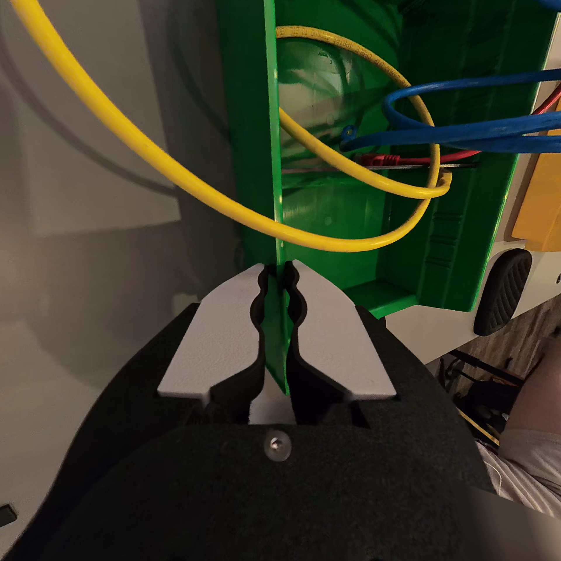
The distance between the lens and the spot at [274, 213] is 11.8 cm.
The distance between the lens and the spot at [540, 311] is 284.6 cm.
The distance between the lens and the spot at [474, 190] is 20.6 cm.
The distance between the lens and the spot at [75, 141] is 14.5 cm.
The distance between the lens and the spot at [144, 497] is 4.2 cm.
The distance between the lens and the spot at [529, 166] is 39.4 cm.
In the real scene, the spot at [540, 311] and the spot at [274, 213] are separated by 418.9 cm, point to point.
